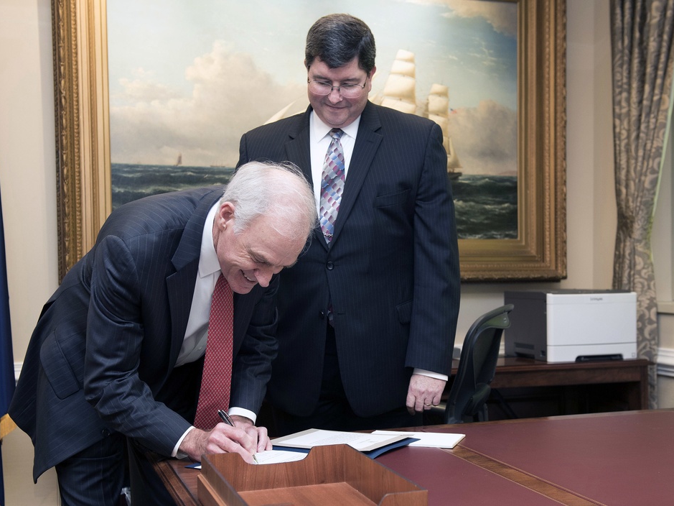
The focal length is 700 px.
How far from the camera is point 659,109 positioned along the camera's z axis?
3.45m

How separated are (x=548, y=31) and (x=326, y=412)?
2.69 m

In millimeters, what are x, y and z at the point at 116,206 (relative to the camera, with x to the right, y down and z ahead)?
(-1037, -218, 3291)

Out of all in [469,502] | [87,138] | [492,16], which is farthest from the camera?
[492,16]

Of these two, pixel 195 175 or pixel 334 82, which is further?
pixel 195 175

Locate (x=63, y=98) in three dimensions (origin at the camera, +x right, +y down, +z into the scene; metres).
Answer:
(-1.23, -0.69, 3.14)

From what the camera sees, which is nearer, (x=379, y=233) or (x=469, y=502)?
(x=469, y=502)

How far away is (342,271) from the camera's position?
2131mm

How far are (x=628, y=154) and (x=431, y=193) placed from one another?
1.88 m

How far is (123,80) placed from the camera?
3252mm

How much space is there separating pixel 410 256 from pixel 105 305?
3.39ft

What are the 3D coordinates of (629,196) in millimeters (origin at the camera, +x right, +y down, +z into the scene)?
(1495, -288, 3594)

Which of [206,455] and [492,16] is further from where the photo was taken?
[492,16]

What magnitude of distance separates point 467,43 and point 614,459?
2.79 metres

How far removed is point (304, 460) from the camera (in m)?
1.29

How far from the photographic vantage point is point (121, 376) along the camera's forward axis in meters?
1.54

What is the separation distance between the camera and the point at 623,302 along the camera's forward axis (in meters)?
3.42

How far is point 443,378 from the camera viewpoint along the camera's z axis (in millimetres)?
2113

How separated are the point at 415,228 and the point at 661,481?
1077 mm

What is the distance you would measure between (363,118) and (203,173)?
1.32 metres

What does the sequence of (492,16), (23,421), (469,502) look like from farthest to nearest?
1. (492,16)
2. (23,421)
3. (469,502)

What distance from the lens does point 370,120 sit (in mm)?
2282

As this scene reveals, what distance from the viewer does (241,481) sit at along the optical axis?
1.26 metres
